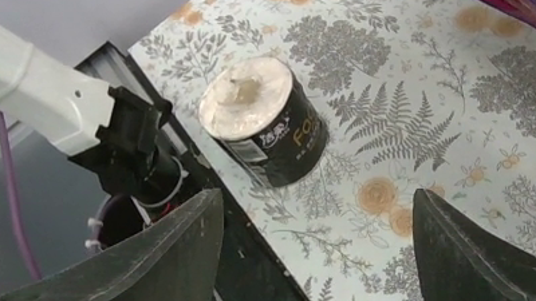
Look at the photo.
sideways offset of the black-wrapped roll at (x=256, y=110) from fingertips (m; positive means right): -0.060
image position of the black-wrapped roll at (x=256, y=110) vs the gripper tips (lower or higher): higher
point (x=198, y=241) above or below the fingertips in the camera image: below
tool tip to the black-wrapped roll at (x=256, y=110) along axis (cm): 25.4
